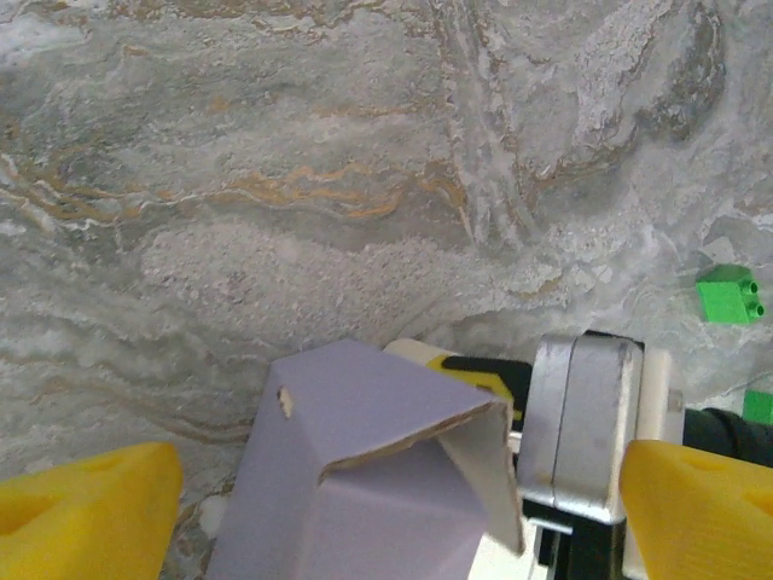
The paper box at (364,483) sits 13mm from the gripper's fingertips.
